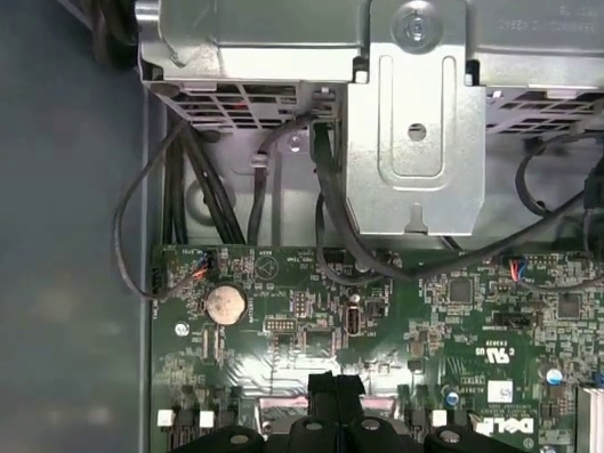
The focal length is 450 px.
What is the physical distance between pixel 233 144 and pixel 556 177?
0.605 feet

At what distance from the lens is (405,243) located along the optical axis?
0.246m

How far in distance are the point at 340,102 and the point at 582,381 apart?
20.1 cm

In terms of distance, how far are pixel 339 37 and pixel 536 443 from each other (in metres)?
0.230

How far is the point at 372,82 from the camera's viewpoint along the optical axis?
156mm

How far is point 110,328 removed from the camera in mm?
198

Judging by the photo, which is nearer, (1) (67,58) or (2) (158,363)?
(1) (67,58)

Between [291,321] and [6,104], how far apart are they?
0.533 ft

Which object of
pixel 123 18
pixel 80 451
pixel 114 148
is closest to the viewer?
pixel 123 18

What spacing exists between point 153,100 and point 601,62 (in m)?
0.203

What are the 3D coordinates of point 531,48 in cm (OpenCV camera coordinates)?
(8.1, -6.3, 15.6)

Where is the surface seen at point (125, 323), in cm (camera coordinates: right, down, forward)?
(-8.3, 4.6, 21.4)

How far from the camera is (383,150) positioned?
0.512 ft

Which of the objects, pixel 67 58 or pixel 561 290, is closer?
pixel 67 58

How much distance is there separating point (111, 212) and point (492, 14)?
17.0 centimetres

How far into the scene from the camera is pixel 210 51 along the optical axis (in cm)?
15.8

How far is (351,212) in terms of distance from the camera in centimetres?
15.7

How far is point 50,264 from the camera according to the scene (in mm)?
149

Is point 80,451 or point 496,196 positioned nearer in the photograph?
point 80,451

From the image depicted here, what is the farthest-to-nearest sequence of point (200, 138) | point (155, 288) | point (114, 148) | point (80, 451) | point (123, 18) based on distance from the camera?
point (200, 138)
point (155, 288)
point (114, 148)
point (80, 451)
point (123, 18)

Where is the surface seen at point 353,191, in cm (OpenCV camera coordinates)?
(1.8, -1.2, 15.6)

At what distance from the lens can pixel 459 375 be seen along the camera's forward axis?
23.9 centimetres

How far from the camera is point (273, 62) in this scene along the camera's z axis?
159mm
